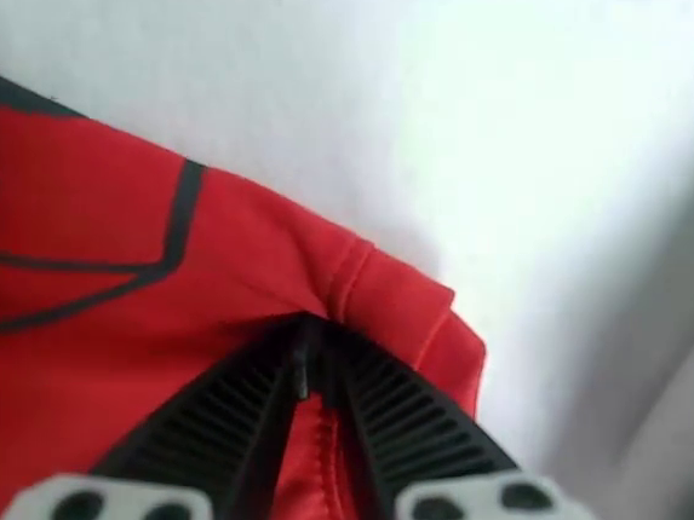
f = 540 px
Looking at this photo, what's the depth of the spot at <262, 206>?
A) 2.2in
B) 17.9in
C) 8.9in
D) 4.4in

D

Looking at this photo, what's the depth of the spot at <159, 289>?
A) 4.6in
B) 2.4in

A

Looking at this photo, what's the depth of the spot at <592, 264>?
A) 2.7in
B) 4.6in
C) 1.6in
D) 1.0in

B

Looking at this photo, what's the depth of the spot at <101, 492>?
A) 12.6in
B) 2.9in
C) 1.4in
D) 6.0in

B

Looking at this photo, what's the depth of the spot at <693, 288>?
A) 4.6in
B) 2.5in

A

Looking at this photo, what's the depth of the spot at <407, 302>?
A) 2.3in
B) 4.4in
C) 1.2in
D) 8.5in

B

